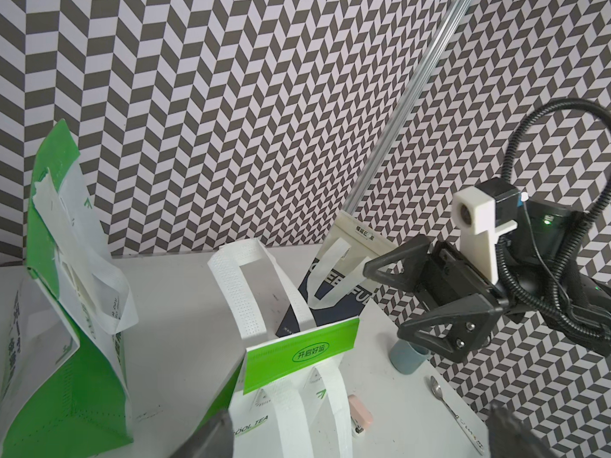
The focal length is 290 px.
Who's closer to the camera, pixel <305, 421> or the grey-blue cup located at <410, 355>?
pixel <305, 421>
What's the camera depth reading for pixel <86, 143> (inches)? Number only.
18.8
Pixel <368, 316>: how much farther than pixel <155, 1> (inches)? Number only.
12.9
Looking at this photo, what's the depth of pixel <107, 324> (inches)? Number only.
12.6
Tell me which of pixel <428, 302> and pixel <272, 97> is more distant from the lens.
pixel <272, 97>
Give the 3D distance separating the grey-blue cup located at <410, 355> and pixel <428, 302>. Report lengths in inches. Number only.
14.9
